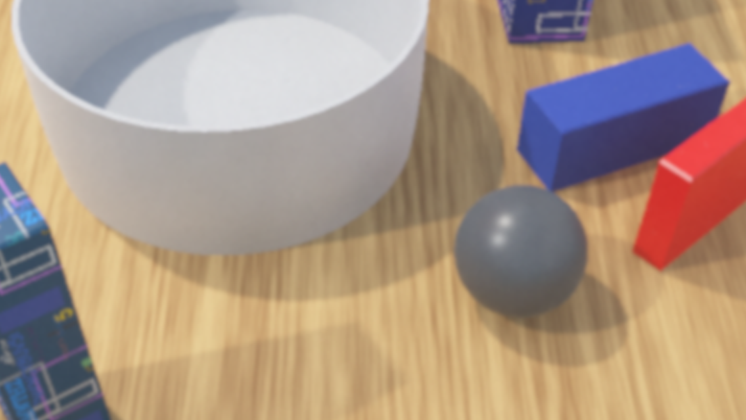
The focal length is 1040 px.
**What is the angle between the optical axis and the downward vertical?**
44°

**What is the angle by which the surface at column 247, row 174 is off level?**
89°

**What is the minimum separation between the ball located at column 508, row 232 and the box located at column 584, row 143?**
3.0 cm

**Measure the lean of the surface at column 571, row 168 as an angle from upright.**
0°

